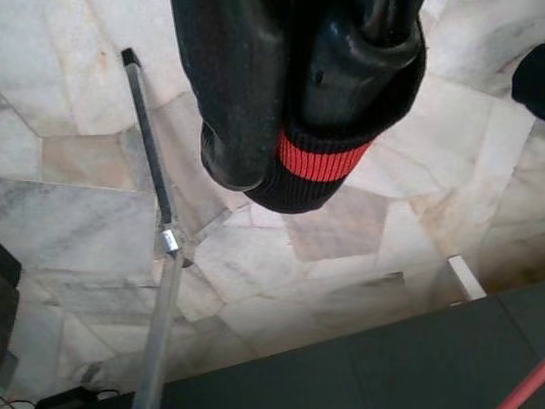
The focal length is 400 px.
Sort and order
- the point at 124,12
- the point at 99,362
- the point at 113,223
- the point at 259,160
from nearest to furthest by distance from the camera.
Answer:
the point at 259,160 < the point at 124,12 < the point at 113,223 < the point at 99,362

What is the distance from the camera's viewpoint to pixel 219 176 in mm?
85

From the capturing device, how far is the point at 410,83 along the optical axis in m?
0.064

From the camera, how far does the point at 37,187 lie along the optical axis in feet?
3.005

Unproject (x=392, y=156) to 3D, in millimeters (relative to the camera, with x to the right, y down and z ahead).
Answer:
(285, -115, 959)

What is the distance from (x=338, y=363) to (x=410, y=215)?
1.387 ft

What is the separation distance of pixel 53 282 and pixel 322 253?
0.742m

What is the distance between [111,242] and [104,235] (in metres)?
0.028

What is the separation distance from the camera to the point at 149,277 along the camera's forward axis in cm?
111.6

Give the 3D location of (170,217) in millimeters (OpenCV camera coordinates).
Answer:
(-161, 20, 640)

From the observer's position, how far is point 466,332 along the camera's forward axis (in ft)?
2.942

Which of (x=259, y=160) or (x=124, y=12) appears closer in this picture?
(x=259, y=160)

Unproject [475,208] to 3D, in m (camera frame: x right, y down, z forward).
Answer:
(0.541, 0.009, 1.082)

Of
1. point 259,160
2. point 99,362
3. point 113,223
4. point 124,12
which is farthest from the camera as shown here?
point 99,362

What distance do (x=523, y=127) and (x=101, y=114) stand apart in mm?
949

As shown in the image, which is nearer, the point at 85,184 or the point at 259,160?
the point at 259,160

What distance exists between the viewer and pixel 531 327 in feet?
2.828

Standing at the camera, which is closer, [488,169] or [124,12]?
[124,12]

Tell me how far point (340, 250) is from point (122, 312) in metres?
0.664

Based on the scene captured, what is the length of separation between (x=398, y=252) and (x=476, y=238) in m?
0.227

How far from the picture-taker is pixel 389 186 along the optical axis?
3.308 ft

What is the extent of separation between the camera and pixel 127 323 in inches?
48.11

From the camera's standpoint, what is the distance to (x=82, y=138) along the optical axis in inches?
33.77
